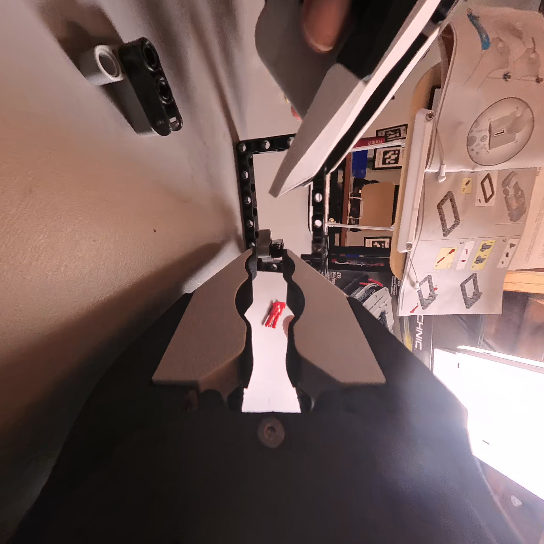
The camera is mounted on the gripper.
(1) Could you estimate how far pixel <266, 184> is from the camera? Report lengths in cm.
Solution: 19.9 centimetres, roughly.
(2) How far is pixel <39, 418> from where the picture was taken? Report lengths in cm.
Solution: About 6.1 centimetres.
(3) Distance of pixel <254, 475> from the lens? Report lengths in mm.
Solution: About 43 millimetres.
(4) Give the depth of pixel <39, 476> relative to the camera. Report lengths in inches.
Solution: 2.4 inches, roughly.
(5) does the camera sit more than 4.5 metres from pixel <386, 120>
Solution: no
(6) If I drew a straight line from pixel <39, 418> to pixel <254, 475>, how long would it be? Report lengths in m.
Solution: About 0.062 metres.
